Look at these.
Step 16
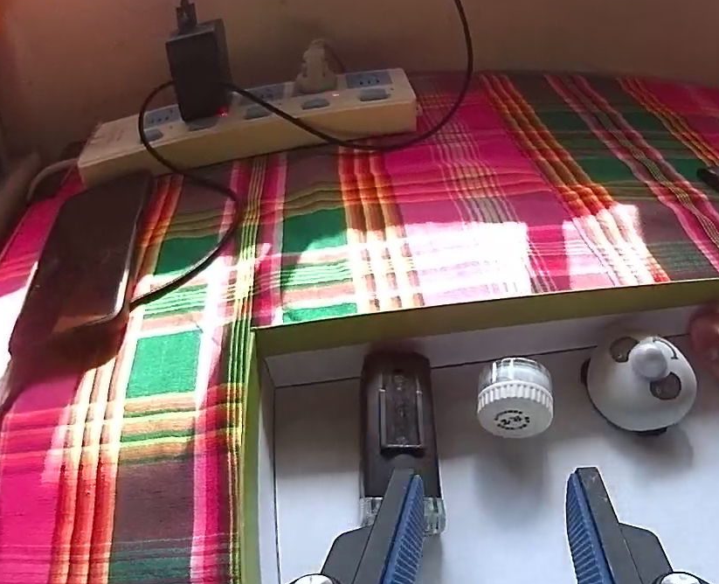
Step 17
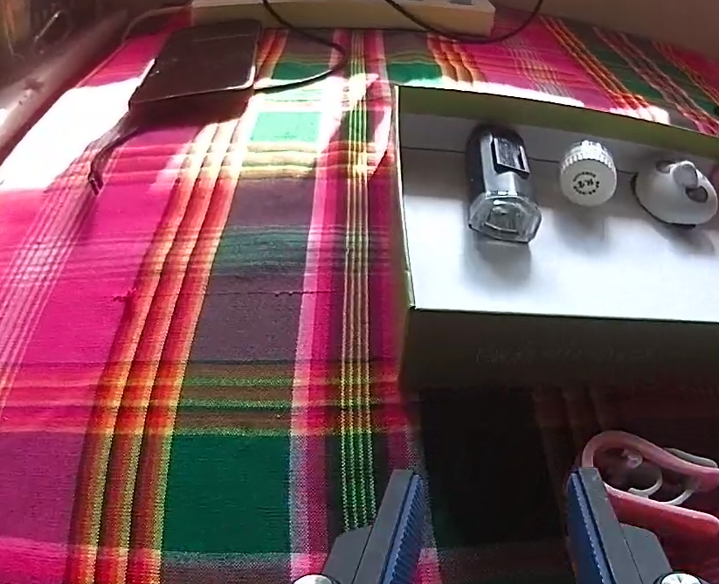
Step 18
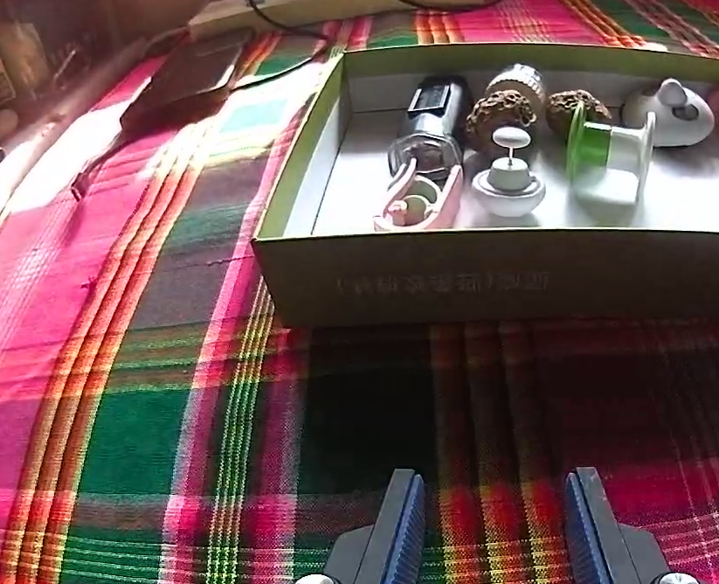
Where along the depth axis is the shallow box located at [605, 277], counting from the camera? Roughly 0.137m.
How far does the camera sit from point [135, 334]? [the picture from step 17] About 0.181m from the camera.
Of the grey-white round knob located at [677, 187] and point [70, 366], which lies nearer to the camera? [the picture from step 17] point [70, 366]
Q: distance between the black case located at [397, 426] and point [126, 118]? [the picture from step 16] Roughly 0.367m in a straight line.
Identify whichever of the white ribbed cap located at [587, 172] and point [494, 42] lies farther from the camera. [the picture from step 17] Looks like point [494, 42].
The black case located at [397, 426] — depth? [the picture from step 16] Roughly 0.175m.
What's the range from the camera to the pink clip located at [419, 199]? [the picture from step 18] Around 0.182m.
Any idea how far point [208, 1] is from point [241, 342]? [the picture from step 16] My estimate is 0.335m.
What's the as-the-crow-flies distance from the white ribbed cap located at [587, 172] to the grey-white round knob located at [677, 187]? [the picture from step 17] My estimate is 0.053m.
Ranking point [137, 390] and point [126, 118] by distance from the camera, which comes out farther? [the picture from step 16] Point [126, 118] lies farther out.
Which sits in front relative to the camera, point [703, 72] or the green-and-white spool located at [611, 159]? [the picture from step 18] The nearer one is the green-and-white spool located at [611, 159].
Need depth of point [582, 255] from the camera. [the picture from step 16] It's about 0.264m away.
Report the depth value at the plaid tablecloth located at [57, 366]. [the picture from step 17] Its depth is about 0.171m.
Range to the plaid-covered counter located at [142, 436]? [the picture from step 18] Looks like 0.155m.
